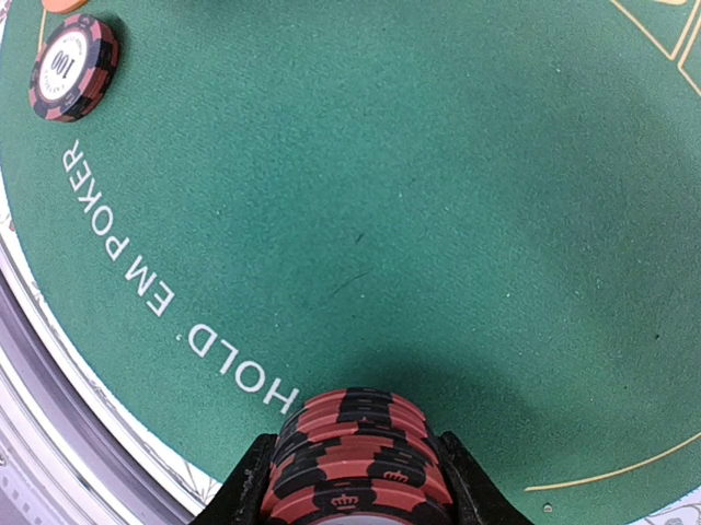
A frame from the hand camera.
**In this picture, how far from the camera is the spot at (187,487) (mm)? Digits only.**
117

**Quick one: depth of the spot at (366,123) (mm)? Digits only.**
93

**How far from the camera would you say the spot at (151,267) is (mm)? Digits only.**
104

**From the camera's point of view, is the spot at (370,104) more than 160mm away? Reply YES or NO.**
NO.

